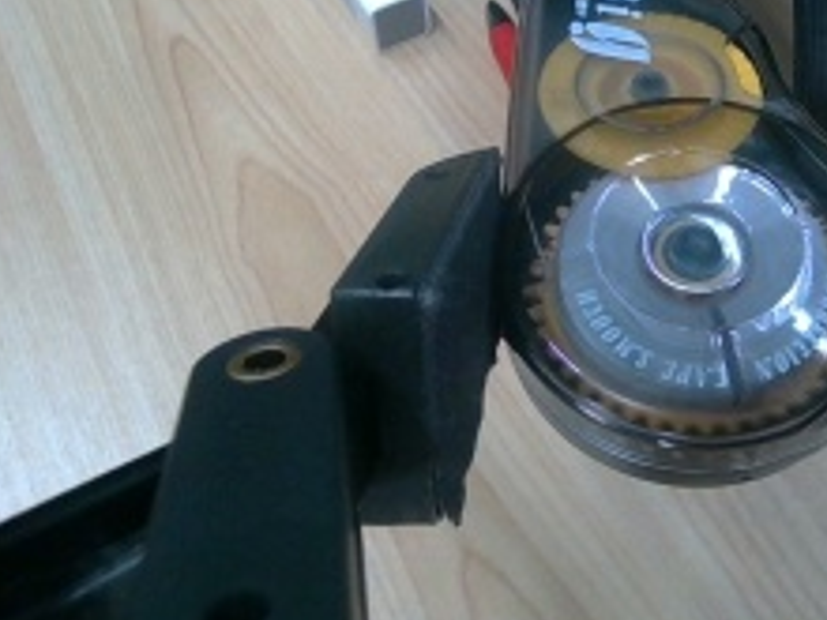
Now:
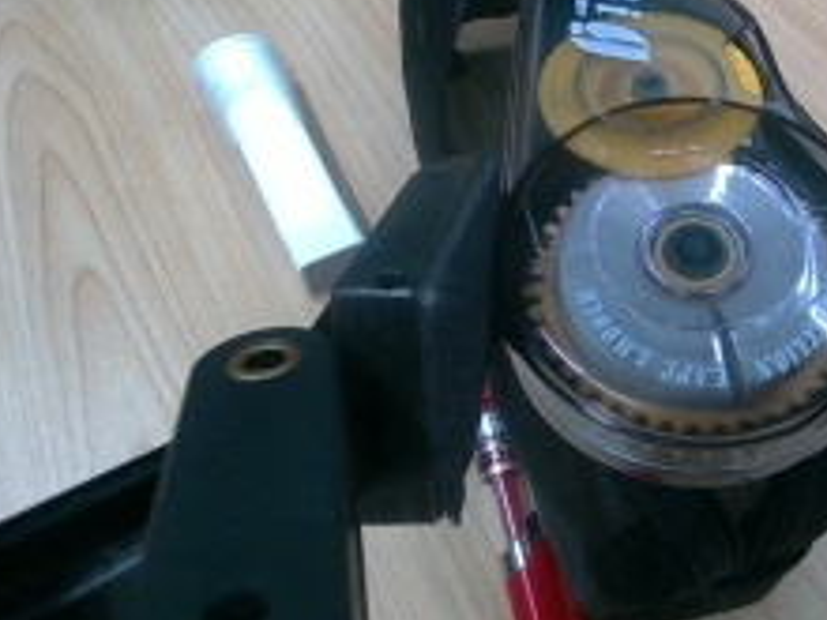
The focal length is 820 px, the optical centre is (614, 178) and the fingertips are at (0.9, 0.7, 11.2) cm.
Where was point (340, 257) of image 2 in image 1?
[405, 6]
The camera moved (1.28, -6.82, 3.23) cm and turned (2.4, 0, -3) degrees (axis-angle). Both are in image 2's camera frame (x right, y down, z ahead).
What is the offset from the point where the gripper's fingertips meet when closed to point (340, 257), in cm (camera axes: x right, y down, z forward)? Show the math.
Same point in image 1: (405, 6)
Lens distortion: small
With the camera's turn undone = (405, 6) rotated by (-2.4, 0, 3) degrees = (415, 31)
Disparity in y = 31 - 257 = -226 px
Pixels from centre = 31 - 178 = -147 px
Depth = (focal length · move down - pixels from centre · move ahead) / disparity = (820 · (-6.82) - (-147) · 3.23) / (-226) = (-5592.4 - (-474.81)) / (-226) = -5117.59 / (-226) = 22.6 cm
Right of the camera = (x - centre x) · depth / focal length = (340 - 614) · 22.6 / 820 = -7.6 cm
Down from the camera = (y - centre y) · depth / focal length = (257 - 178) · 22.6 / 820 = 2.2 cm
Offset = (right, down, depth) - fingertips = (-7.6, 2.2, 22.6) - (0.9, 0.7, 11.2) = (-8.5, 1.5, 11.4) cm
If I closed now, would that point be between the fingertips? no
